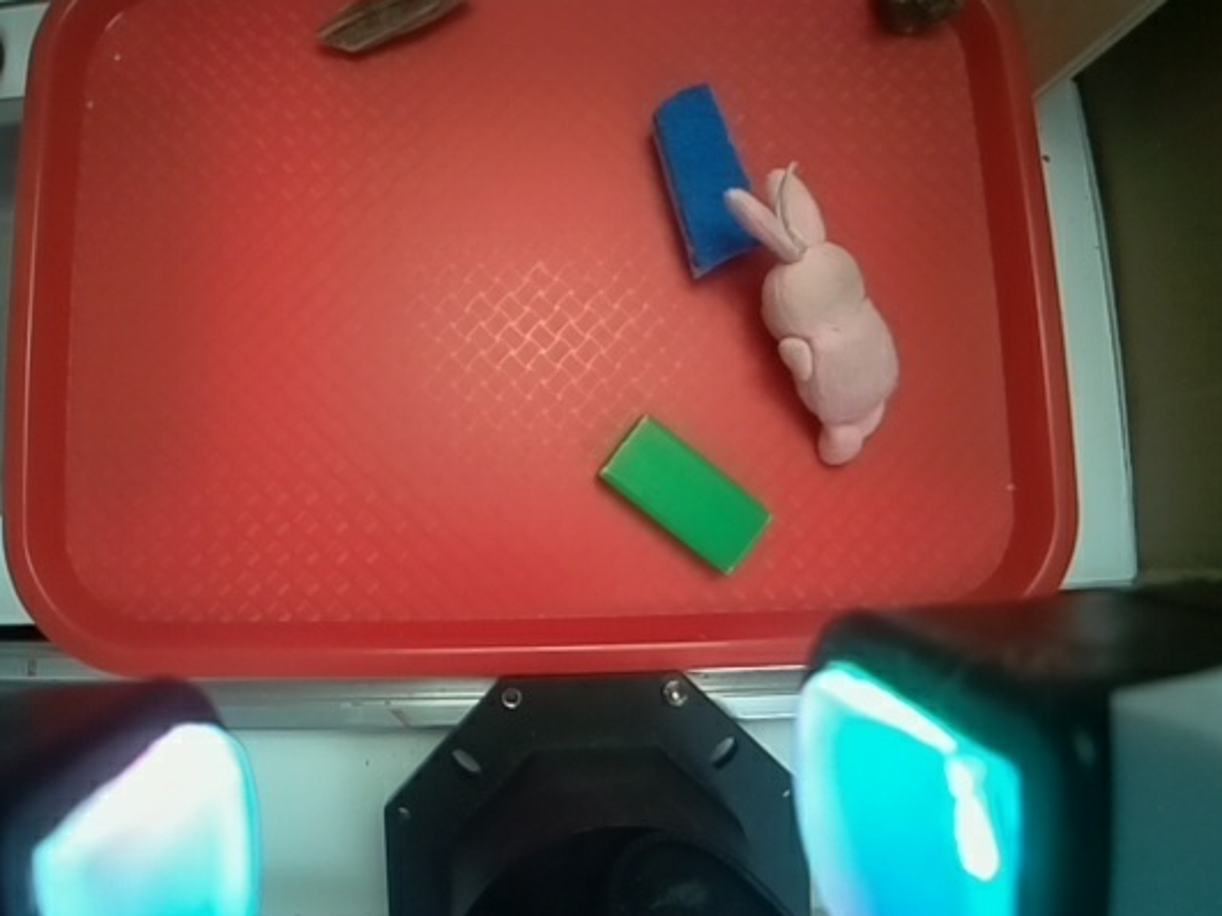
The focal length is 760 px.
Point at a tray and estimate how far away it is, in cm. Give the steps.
Position in the image: (341, 357)
Edge pixels: (10, 300), (1055, 291)
Apparent size = sqrt((1055 - 10)**2 + (300 - 291)**2) = 1045 px
Physical size ~ 41.3 cm
Distance = focal length * physical size / apparent size = 760 * 41.3 / 1045 = 30.0 cm
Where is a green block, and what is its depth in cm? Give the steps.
Position in the image: (684, 491)
Edge pixels: (619, 443), (751, 547)
Apparent size = sqrt((751 - 619)**2 + (547 - 443)**2) = 168 px
Physical size ~ 6.3 cm
Distance = focal length * physical size / apparent size = 760 * 6.3 / 168 = 28.5 cm
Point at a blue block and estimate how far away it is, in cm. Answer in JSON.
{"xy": [700, 178], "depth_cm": 29.4}
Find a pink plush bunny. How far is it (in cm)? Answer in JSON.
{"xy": [827, 337], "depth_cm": 27.2}
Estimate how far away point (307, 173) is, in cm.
29.9
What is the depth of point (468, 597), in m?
0.289
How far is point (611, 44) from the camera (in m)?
0.306
